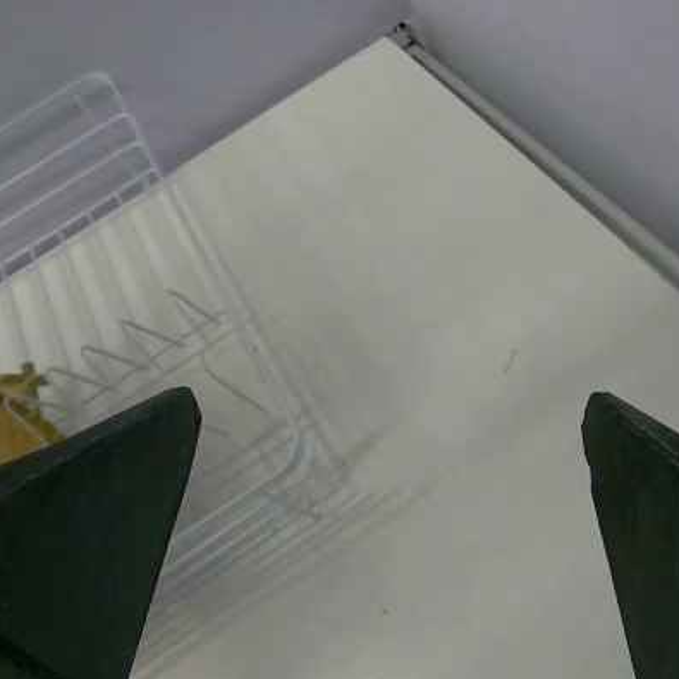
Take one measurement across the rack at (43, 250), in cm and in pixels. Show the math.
Physical size ≈ 18.1 cm
Edge pixels: (11, 411), (227, 280)
Apparent size = √((227 − 11)² + (411 − 280)²) = 253 px
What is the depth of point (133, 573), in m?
0.119
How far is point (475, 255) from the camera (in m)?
0.509
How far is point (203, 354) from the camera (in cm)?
51.8
